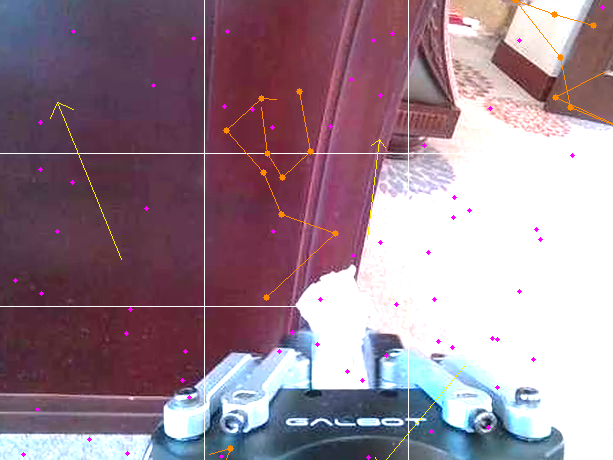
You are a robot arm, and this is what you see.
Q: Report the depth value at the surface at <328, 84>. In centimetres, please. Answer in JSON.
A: {"estimate_cm": 44.0}
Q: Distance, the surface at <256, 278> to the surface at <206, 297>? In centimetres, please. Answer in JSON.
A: {"estimate_cm": 5.7}
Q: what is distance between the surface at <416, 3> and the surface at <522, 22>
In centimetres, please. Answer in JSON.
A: {"estimate_cm": 181.4}
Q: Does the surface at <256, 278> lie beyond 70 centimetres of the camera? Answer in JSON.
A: {"estimate": false}
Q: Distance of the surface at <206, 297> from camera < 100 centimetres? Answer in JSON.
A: {"estimate": true}
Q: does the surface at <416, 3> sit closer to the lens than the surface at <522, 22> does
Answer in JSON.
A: {"estimate": true}
